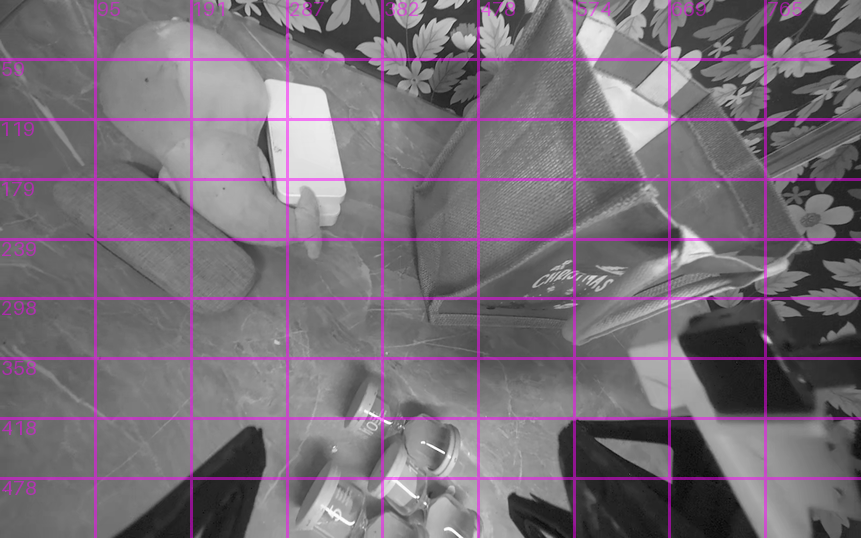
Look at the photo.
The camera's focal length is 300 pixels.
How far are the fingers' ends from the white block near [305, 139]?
Roughly 30.1 centimetres
